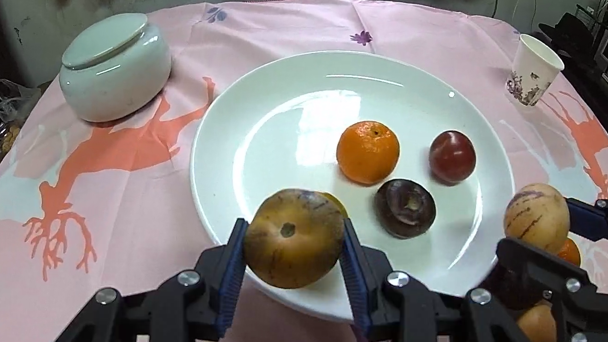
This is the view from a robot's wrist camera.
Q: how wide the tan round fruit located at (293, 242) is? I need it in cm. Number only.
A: 3.6
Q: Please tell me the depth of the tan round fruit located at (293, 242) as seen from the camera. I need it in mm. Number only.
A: 96
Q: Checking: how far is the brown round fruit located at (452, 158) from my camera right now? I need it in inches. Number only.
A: 7.4
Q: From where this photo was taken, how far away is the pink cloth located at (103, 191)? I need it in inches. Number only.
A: 8.0
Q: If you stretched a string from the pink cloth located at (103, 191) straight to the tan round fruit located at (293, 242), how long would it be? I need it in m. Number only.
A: 0.194
